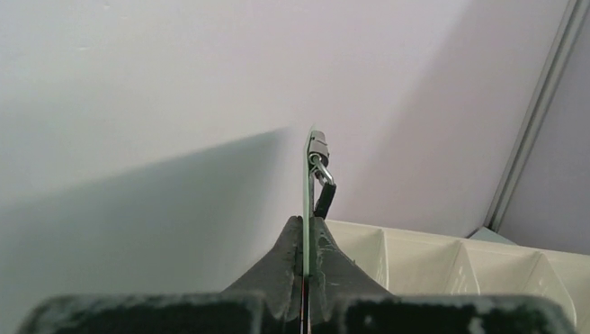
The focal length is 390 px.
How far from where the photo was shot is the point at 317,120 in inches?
13.50

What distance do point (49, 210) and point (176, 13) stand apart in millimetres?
132

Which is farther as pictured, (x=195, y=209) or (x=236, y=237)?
(x=236, y=237)

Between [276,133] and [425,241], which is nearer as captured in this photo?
[276,133]

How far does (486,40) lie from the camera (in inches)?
19.93

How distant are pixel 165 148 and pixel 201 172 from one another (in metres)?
0.035

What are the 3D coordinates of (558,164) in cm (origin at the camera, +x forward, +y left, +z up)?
(75.2, -53.2, 0.5)

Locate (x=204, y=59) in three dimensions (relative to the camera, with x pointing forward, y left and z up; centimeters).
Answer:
(24.8, 5.7, 6.7)

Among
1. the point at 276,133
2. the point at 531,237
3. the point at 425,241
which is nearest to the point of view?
the point at 276,133

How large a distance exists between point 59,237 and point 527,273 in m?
0.414

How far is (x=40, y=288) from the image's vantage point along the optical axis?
235 millimetres

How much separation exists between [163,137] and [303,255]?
175 mm

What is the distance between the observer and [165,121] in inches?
9.68

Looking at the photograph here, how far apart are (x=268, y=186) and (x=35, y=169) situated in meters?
0.171

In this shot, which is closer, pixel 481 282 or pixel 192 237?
pixel 192 237

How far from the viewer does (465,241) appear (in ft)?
1.247

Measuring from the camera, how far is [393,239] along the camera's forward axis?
1.276ft

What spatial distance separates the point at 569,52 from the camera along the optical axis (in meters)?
0.688

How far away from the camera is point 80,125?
0.213m

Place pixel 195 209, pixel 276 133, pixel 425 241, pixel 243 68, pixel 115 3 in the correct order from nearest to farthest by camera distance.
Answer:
pixel 115 3
pixel 243 68
pixel 195 209
pixel 276 133
pixel 425 241

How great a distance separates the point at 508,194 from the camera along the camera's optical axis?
83.4 cm

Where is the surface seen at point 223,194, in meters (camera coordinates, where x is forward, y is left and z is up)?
(0.303, 0.055, -0.021)

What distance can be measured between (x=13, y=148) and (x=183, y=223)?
0.119 meters
